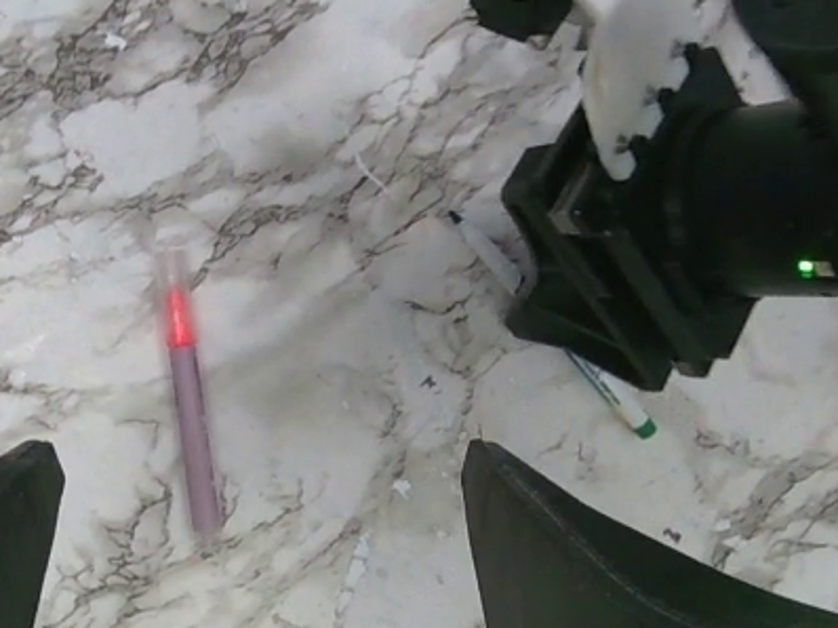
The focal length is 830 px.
Would a gripper nudging the pink pen seen at (182, 344) straight to the image's vertical midline push it right or left?
right
If the white pen seen at (500, 266) were shoved sideways into the pink pen seen at (182, 344), which side of the white pen seen at (500, 266) would take the hit, left or right, as the camera sees it?
left
